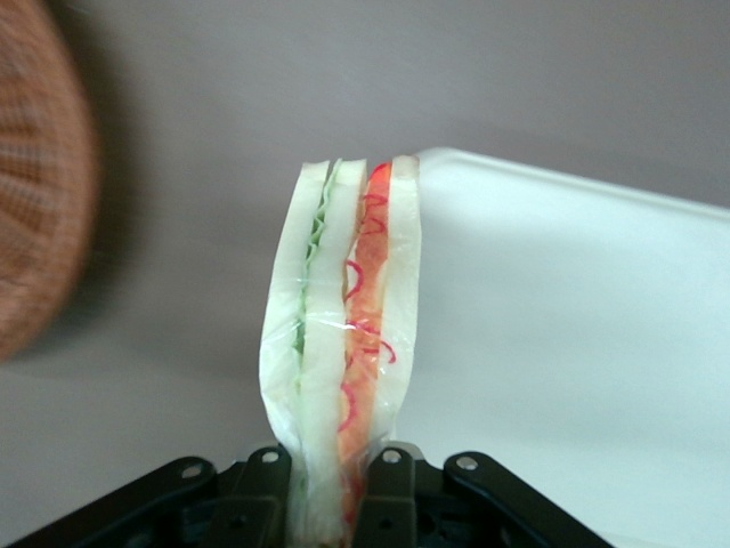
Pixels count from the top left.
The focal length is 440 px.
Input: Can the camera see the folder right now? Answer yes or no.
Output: No
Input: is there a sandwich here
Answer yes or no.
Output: Yes
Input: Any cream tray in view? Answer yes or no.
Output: Yes
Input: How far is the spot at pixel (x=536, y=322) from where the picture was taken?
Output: About 29.3 cm
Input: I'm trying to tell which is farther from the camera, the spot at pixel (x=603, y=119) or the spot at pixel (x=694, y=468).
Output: The spot at pixel (x=694, y=468)
